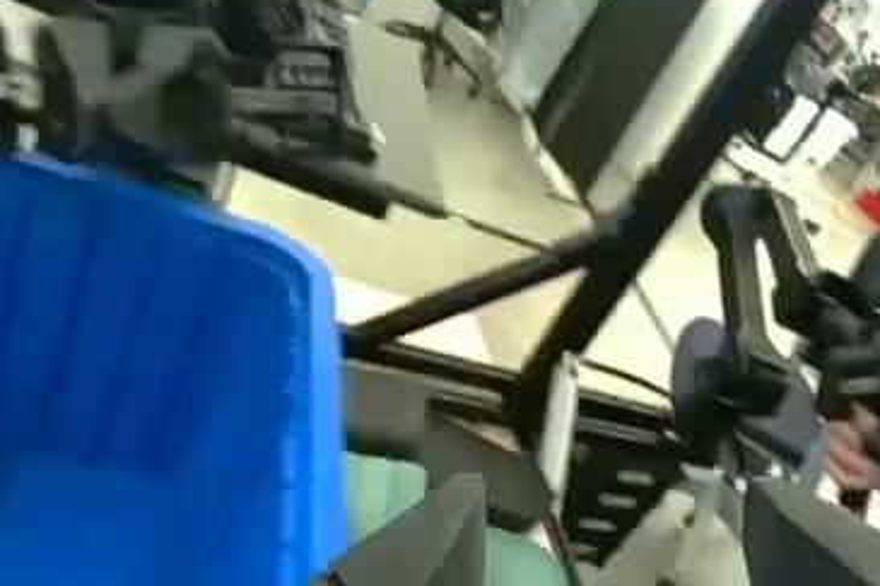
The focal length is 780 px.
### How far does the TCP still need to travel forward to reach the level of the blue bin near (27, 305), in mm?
311

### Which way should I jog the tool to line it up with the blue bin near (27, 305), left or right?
left

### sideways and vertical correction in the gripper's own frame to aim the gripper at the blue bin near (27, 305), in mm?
left 294, down 55

